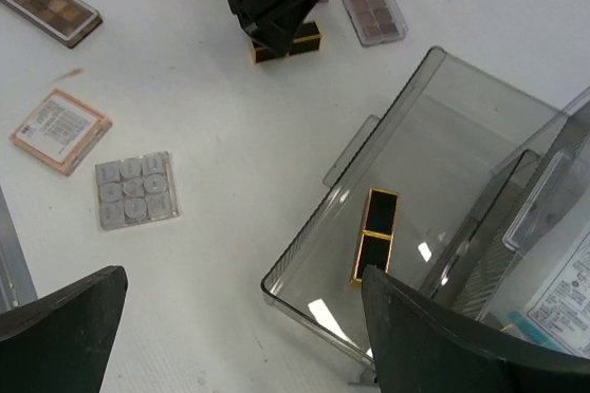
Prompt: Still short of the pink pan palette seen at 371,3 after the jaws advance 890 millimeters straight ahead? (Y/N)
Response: N

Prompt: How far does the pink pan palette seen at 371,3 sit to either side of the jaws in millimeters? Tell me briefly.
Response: Around 129 millimeters right.

